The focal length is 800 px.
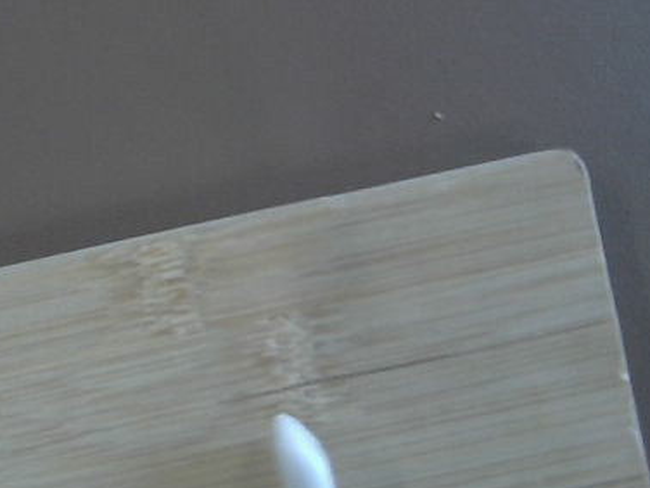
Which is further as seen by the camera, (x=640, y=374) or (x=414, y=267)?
(x=640, y=374)

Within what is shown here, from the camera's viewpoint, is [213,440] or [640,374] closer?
[213,440]

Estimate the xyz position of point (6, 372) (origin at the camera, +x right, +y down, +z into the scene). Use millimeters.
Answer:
(-62, 25, 154)

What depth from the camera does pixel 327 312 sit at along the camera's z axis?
157 millimetres

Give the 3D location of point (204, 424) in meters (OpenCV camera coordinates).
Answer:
(-0.023, 0.035, 0.157)

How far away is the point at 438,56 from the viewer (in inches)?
6.70

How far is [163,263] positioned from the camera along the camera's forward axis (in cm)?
15.5

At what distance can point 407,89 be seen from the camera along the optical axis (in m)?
0.170

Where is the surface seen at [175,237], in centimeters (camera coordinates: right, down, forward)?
(-2.9, -0.1, 15.4)

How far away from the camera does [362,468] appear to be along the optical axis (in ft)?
0.525

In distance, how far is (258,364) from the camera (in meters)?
0.157

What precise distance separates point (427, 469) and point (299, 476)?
2.5 cm

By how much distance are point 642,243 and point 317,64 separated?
7.8cm

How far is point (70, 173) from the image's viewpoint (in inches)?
6.56

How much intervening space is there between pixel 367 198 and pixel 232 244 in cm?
2.8

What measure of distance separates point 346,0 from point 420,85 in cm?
2.4

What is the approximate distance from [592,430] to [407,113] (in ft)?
0.237

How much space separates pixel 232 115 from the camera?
16.8 centimetres

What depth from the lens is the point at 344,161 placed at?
17.0 cm

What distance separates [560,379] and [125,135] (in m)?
0.100
